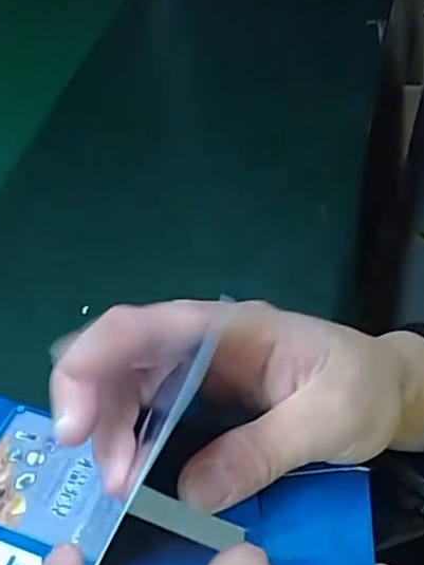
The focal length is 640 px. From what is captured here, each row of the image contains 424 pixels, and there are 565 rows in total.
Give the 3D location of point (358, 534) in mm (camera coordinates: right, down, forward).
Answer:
(47, 81, 200)

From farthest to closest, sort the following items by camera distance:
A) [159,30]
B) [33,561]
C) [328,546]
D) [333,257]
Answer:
[159,30], [333,257], [33,561], [328,546]

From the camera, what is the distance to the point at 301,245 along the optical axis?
53.4 centimetres

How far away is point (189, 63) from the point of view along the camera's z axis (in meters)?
0.849

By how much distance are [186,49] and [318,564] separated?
0.742 meters

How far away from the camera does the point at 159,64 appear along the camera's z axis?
847 millimetres

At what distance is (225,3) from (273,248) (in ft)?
1.316

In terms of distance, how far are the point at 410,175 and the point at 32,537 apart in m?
1.233

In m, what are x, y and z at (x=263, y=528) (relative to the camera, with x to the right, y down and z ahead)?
(0.016, 0.077, 0.198)

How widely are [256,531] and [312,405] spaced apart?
0.043 meters

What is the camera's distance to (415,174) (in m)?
1.432

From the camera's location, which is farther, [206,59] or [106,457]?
[206,59]

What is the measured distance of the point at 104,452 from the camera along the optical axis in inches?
7.93

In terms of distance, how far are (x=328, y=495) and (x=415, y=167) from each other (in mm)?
1324

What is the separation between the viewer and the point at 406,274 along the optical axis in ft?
4.513

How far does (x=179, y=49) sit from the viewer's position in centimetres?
82.3

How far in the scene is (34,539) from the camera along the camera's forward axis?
1.199 ft

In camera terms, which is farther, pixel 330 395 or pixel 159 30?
pixel 159 30

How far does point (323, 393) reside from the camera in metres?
0.205

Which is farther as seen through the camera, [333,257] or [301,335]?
[333,257]

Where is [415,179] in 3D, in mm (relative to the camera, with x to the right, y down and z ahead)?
(454, -230, 1444)

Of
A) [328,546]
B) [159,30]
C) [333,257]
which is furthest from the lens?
[159,30]

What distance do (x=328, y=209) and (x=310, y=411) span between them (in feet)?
1.139
